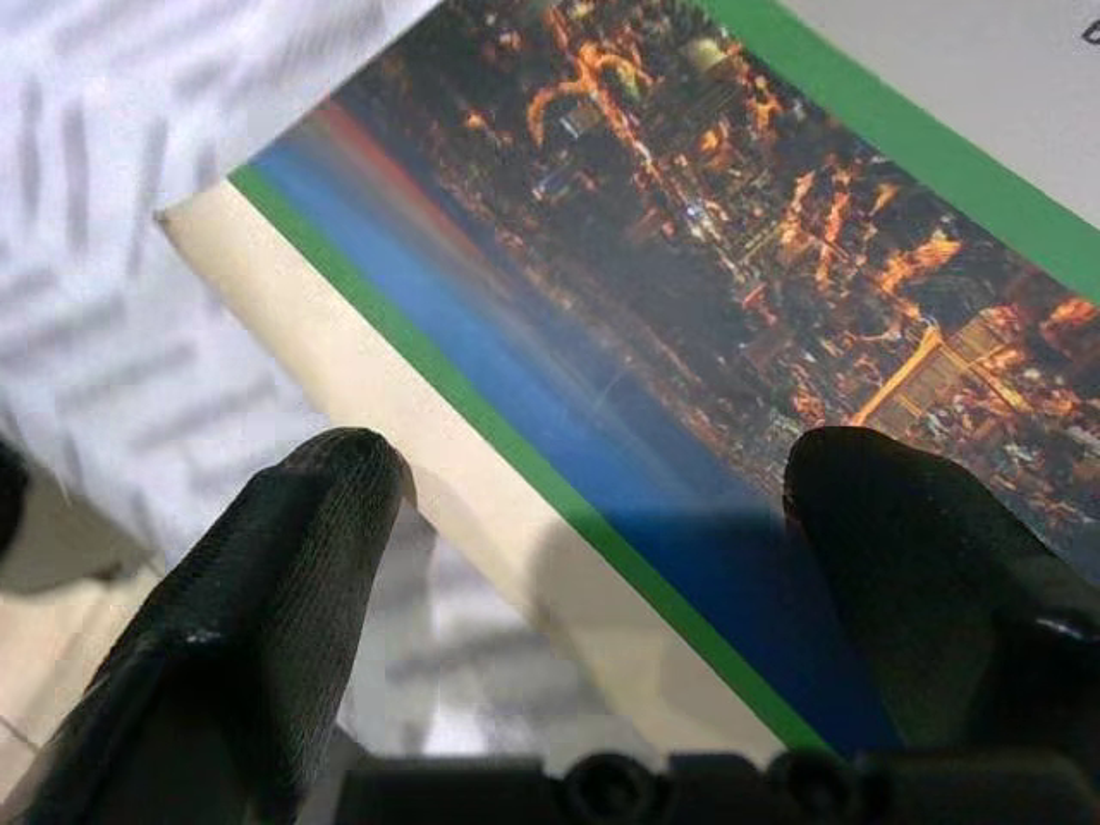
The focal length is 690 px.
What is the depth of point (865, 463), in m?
0.084
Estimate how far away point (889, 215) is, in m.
0.112
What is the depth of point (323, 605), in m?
0.073
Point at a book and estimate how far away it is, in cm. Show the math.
Pixel: (593, 250)
Edges: (470, 555), (928, 112)
Apparent span = √((928 − 470)² + (555 − 112)²) = 637 px
True span ≈ 10.5 cm
Distance = focal length × true span / apparent span = 690 × 10.5 / 637 = 11.4 cm
